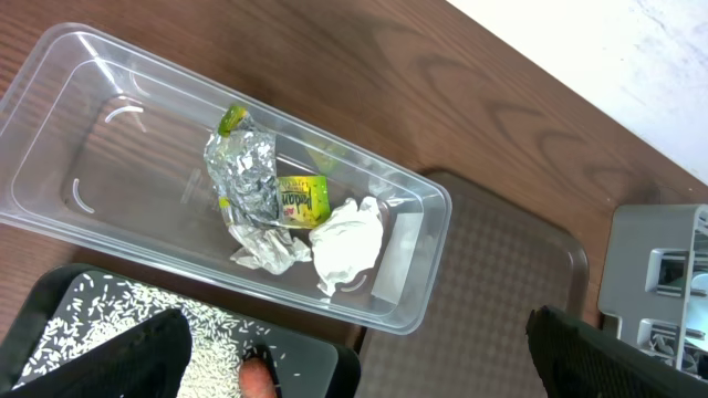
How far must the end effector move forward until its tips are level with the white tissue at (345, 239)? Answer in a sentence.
The white tissue at (345, 239) is 228 mm ahead.
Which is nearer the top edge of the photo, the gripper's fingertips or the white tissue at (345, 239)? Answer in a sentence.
The white tissue at (345, 239) is nearer the top of the photo than the gripper's fingertips.
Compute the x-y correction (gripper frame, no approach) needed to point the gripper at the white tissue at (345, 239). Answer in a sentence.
You'd move 11 mm left and 118 mm down.
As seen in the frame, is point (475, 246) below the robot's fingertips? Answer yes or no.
No.
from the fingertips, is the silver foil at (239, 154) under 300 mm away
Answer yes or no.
yes
